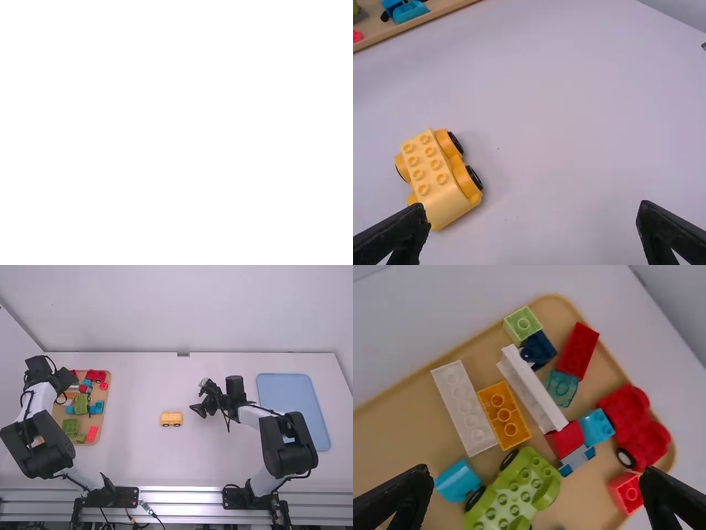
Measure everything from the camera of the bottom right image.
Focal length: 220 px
- i need the depth for the block tray near x=403, y=408
[A] 0.222 m
[B] 0.437 m
[C] 0.863 m
[D] 1.701 m
- A
- Must the jaws be moved left so they line up with the block tray near x=403, y=408?
[A] Yes
[B] No
- A
